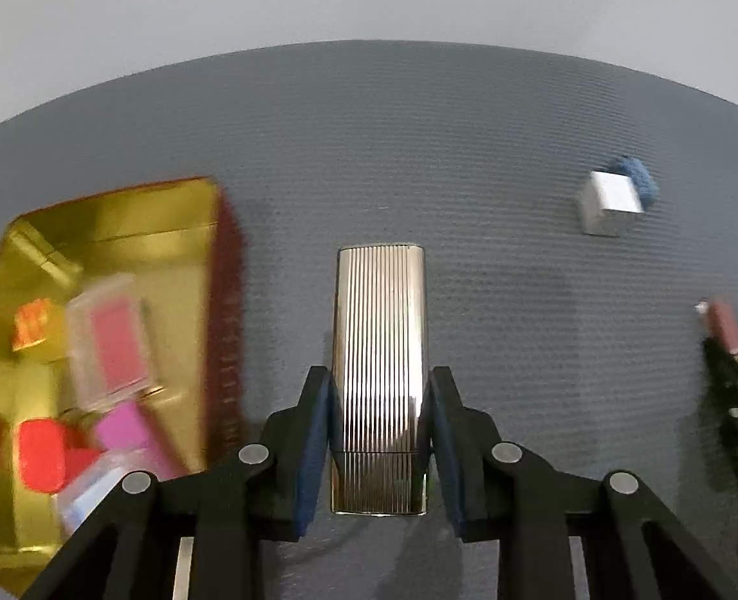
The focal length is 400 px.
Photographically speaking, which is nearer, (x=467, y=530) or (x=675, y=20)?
(x=467, y=530)

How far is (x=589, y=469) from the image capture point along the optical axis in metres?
0.164

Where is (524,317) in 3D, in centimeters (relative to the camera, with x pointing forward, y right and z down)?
(19.8, 8.2, 0.9)

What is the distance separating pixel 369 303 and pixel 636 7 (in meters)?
0.386

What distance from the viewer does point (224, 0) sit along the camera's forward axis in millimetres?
260

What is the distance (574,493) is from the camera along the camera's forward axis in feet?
0.224

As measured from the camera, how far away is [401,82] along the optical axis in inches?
10.78

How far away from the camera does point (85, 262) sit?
0.718 ft

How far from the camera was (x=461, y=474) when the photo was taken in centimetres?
7.6

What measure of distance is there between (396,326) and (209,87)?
29.1cm

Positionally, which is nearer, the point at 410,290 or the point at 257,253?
the point at 410,290

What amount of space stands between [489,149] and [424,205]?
6.7 centimetres

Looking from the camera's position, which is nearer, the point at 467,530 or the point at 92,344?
the point at 467,530

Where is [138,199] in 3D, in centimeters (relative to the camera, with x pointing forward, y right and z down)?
(19.1, -13.1, -5.5)

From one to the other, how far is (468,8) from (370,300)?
1.019ft

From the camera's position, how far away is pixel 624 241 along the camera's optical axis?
0.213 meters

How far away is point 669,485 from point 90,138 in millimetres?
503

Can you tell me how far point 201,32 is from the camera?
0.944 feet

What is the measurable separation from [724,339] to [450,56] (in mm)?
303

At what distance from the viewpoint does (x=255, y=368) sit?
193 mm

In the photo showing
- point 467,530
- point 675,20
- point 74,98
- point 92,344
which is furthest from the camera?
point 74,98

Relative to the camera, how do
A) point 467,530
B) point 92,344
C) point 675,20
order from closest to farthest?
point 467,530 < point 92,344 < point 675,20

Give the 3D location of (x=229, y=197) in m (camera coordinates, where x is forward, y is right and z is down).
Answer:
(0.234, -0.089, -0.064)
